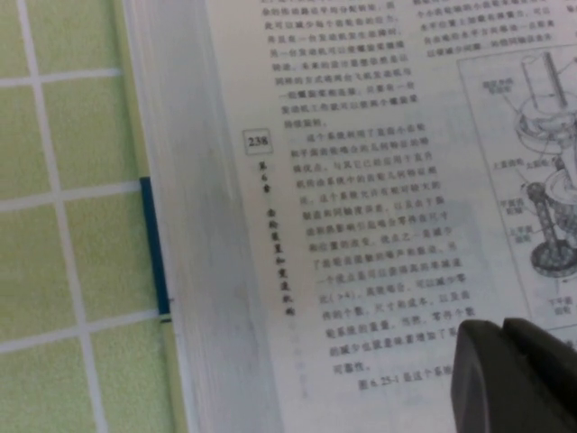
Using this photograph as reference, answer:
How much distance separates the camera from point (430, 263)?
184mm

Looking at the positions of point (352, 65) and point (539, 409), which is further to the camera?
point (352, 65)

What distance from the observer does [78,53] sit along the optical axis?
0.201 metres

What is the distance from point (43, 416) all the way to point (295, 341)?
0.077 m

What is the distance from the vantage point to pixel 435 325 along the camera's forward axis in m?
0.178

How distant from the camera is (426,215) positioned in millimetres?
189

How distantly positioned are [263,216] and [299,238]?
0.047 feet

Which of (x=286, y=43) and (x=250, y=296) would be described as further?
(x=286, y=43)

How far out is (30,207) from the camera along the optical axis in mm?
179

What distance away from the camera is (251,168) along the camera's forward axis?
187mm

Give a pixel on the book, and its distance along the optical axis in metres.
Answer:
[361,180], 0.191 metres

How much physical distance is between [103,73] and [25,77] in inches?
1.03

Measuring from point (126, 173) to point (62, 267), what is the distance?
0.038 m

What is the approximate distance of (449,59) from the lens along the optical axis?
0.210 metres

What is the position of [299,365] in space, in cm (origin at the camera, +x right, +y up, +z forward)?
(0.4, -4.4, 16.8)

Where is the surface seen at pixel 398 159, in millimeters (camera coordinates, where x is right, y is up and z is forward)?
(40, 23, 195)

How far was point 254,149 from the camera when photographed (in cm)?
18.9

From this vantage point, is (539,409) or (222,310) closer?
(539,409)
